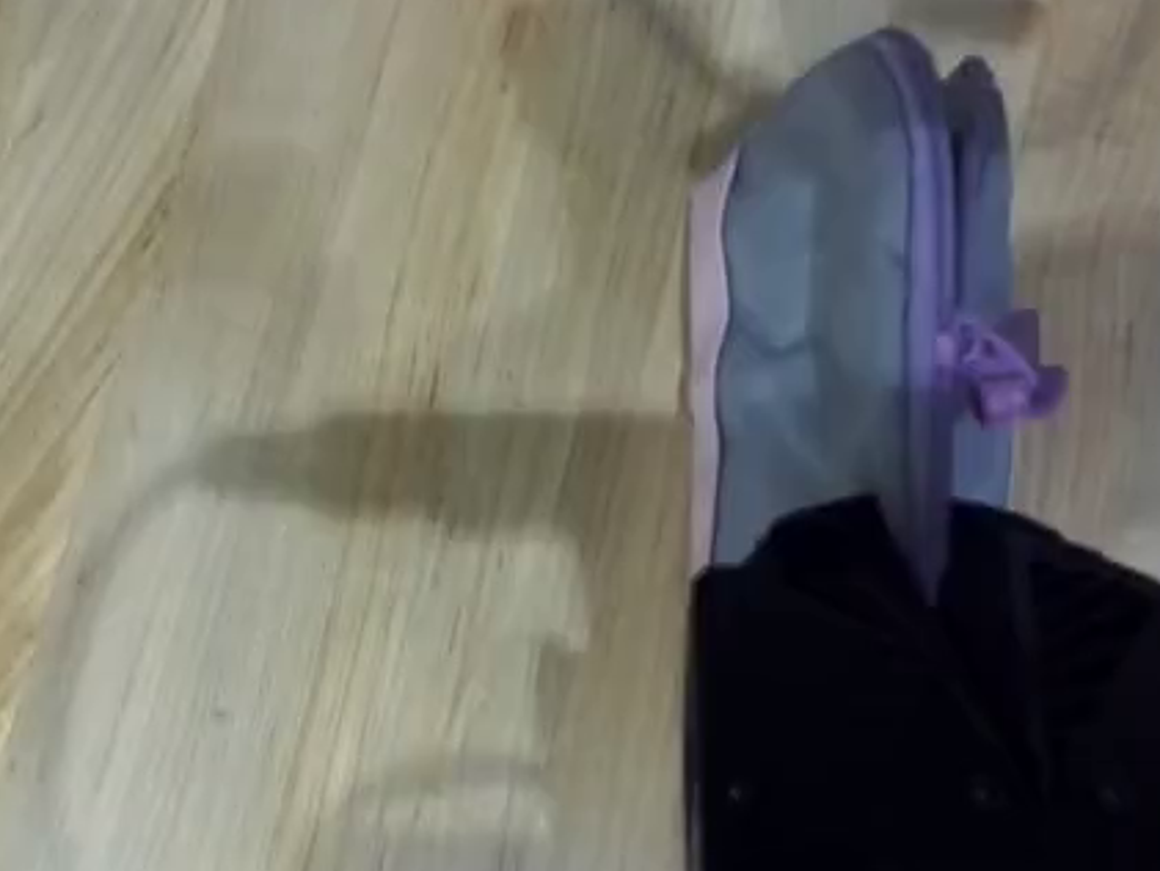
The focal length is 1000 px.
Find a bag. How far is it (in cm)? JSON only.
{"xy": [858, 332], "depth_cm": 18.7}
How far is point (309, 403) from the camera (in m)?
0.272
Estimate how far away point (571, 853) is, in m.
0.269
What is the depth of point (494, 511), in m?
0.274
